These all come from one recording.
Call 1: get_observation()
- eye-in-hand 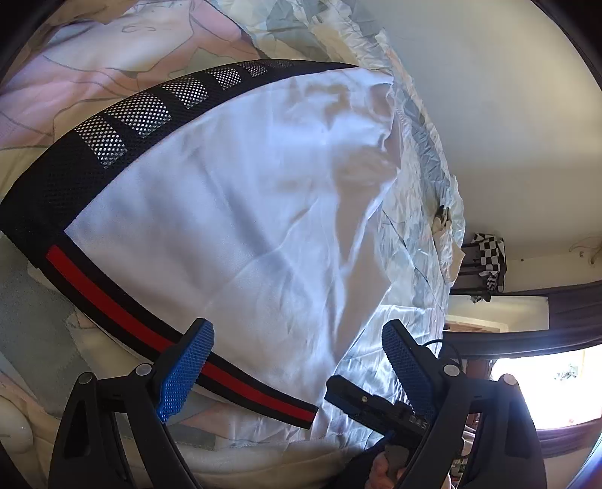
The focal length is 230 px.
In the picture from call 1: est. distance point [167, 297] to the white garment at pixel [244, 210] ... 8.3 cm.
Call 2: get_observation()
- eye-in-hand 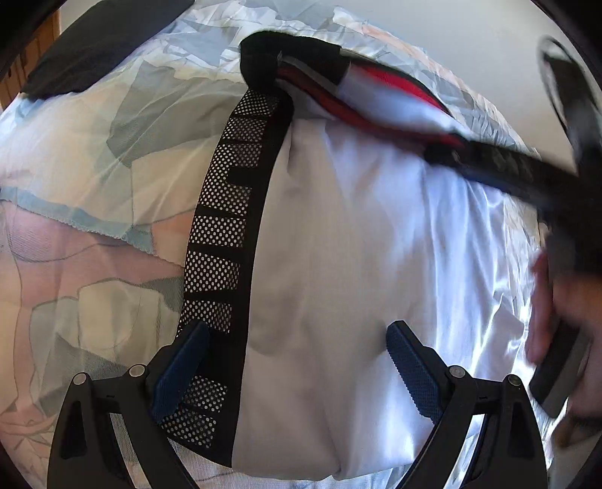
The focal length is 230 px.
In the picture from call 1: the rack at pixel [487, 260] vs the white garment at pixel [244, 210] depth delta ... 114.3 cm.
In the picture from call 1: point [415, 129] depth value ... 54.7 cm.
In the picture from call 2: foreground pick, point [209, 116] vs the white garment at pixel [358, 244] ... The white garment at pixel [358, 244].
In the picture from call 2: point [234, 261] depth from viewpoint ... 11.7 cm.
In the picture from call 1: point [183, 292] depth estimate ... 13.3 cm.
